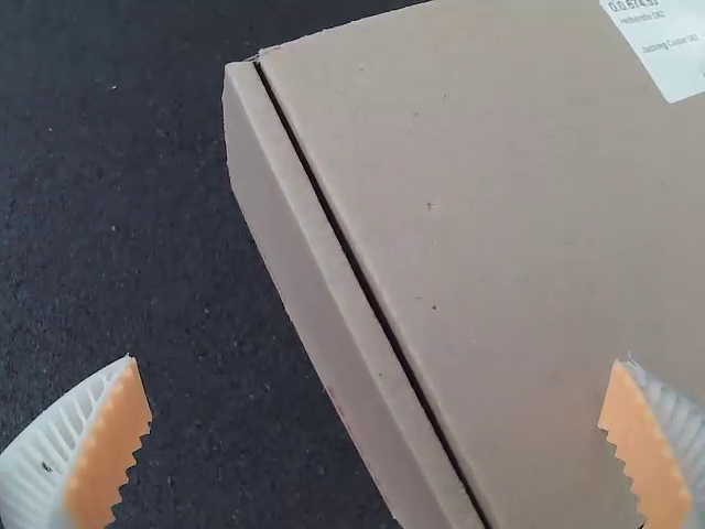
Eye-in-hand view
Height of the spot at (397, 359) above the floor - 90 millimetres
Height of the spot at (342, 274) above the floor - 90 millimetres
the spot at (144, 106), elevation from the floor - 0 millimetres
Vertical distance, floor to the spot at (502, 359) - 92 millimetres
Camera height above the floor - 200 millimetres
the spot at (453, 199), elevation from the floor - 92 millimetres
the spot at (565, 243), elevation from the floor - 92 millimetres
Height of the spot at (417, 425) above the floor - 90 millimetres
